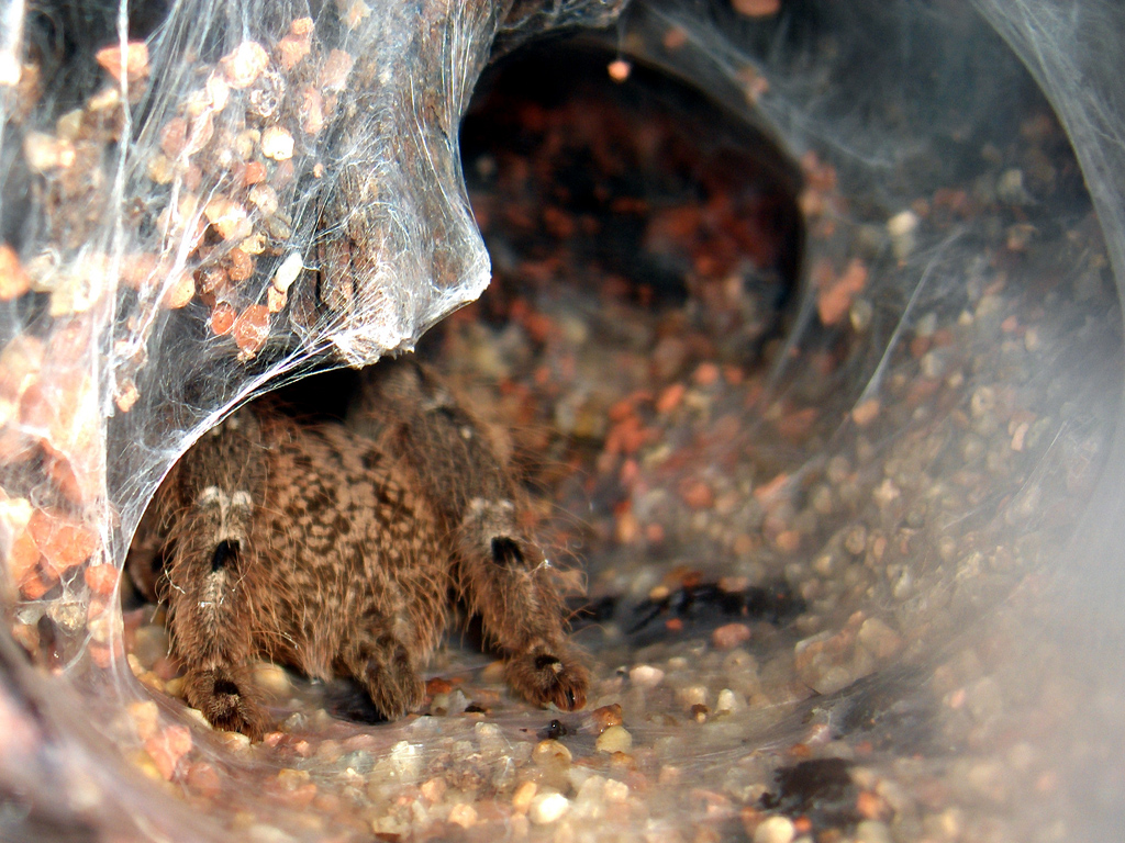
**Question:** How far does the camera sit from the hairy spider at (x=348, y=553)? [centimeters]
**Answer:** 9.4 centimeters

